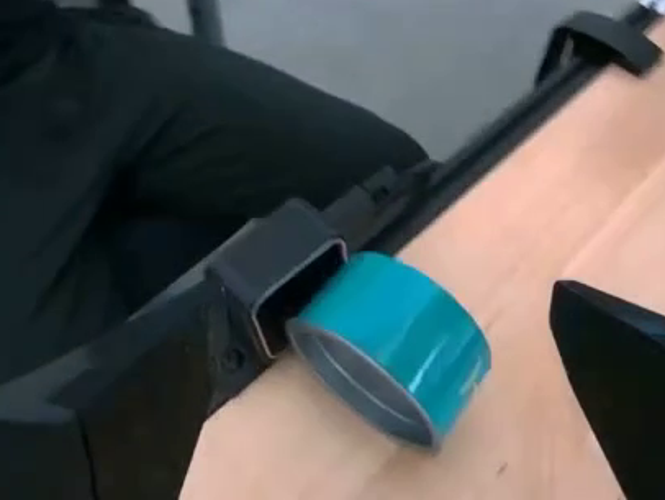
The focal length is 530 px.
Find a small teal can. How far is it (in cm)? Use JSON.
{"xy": [385, 335], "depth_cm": 16.5}
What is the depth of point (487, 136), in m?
0.29
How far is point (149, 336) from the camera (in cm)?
7.8
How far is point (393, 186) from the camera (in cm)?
26.4
